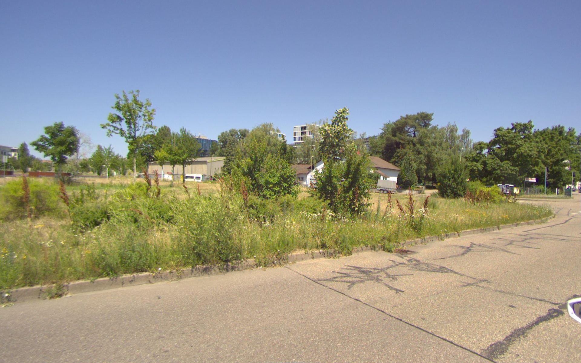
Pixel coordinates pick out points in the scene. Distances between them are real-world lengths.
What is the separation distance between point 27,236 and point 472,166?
45932 mm

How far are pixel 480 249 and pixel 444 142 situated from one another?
8002cm

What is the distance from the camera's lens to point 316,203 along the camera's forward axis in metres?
9.40

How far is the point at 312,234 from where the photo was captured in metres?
6.92

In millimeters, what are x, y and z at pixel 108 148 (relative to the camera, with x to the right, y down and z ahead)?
(-35776, -6506, 57831)

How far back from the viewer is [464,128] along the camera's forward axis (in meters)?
79.9

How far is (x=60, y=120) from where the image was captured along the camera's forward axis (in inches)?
1070

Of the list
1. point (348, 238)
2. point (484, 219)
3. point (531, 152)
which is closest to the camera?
point (348, 238)

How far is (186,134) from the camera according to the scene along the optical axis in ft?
128

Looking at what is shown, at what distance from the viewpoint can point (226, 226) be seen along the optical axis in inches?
200

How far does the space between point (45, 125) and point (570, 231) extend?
3663 cm

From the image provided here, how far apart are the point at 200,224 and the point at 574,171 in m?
65.7

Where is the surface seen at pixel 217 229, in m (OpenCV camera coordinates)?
(-1.35, 0.79, 5.38)

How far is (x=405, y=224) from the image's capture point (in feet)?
29.1

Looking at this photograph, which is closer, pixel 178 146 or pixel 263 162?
pixel 263 162

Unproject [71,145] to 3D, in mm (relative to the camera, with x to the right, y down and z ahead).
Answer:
(-20071, -3319, 27044)

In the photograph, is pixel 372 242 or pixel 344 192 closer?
pixel 372 242

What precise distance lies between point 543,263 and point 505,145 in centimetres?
4278

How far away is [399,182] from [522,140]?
16801 millimetres

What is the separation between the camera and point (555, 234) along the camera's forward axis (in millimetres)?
9863

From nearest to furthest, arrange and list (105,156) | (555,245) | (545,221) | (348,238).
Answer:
(348,238) < (555,245) < (545,221) < (105,156)

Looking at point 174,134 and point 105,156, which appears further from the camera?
point 105,156

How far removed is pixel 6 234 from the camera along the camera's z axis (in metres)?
5.02
